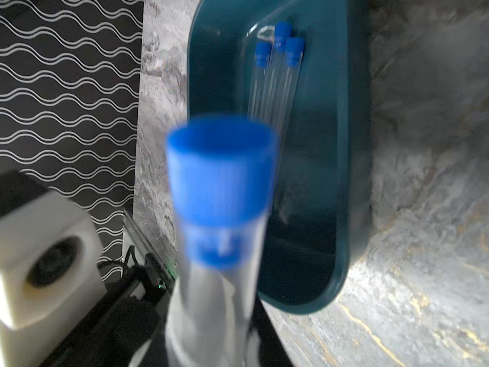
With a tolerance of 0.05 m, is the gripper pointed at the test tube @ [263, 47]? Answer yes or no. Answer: no
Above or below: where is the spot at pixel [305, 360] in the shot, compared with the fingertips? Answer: below
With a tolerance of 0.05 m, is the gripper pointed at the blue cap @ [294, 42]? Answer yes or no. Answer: no
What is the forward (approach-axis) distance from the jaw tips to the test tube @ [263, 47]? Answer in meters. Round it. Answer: about 0.20 m
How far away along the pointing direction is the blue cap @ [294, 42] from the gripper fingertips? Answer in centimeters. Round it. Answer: about 16 cm
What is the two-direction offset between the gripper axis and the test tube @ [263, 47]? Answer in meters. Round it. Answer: 0.04 m to the right, 0.08 m up
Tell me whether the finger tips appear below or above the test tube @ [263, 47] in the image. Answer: below
